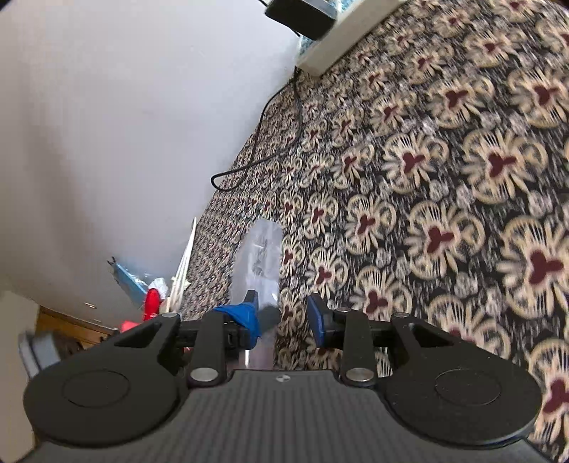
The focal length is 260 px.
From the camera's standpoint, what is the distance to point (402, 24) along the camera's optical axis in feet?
0.536

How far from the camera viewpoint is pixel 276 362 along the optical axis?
199mm

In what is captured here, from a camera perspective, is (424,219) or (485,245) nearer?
(485,245)

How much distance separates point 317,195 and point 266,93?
302 millimetres

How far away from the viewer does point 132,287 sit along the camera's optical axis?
0.940m

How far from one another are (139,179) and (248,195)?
0.379 m

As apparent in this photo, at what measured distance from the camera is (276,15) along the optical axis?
204 millimetres

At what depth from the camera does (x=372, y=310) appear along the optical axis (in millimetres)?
138

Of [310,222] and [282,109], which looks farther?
[282,109]

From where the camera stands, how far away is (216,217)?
0.518 metres

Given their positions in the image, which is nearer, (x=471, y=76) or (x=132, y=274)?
(x=471, y=76)

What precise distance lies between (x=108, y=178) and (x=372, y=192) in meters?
0.664

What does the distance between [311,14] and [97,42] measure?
1.263ft

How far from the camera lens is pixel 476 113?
0.103 meters

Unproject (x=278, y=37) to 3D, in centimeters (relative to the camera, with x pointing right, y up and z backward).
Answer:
(-0.7, 30.8, -33.6)

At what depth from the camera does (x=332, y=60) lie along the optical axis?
25.5 cm

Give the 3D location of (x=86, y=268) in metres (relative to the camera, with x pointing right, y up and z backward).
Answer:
(-0.923, -0.157, -0.992)

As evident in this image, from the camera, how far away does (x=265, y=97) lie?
431 millimetres

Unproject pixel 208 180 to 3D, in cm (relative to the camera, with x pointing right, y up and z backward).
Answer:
(-17.6, 12.6, -60.5)

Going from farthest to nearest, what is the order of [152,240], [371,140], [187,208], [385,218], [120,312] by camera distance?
[120,312], [152,240], [187,208], [371,140], [385,218]

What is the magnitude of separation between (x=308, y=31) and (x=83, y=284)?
154.1 centimetres

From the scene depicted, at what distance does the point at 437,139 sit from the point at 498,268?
0.080 m

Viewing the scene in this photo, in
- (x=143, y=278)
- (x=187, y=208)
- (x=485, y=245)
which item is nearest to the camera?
(x=485, y=245)
